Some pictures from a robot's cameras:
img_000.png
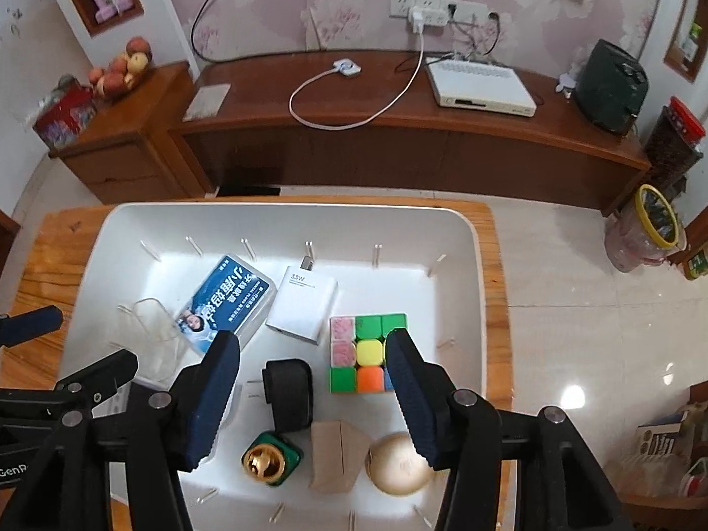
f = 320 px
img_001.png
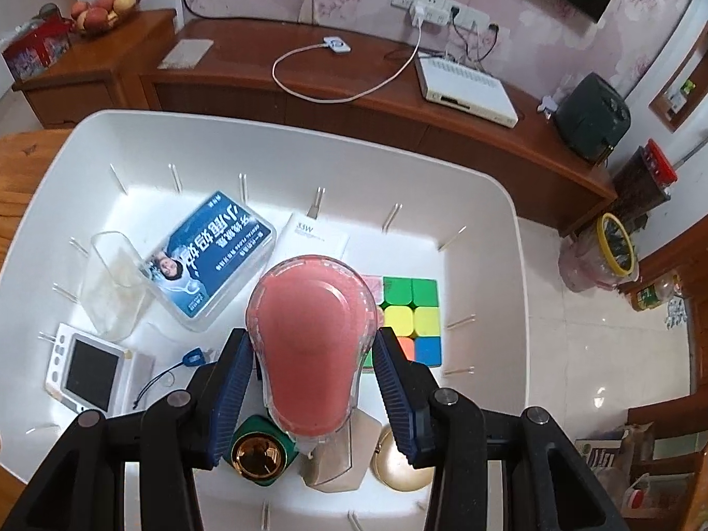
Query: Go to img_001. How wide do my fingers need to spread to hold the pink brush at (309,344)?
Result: 4.2 cm
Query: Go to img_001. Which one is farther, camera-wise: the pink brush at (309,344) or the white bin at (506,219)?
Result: the white bin
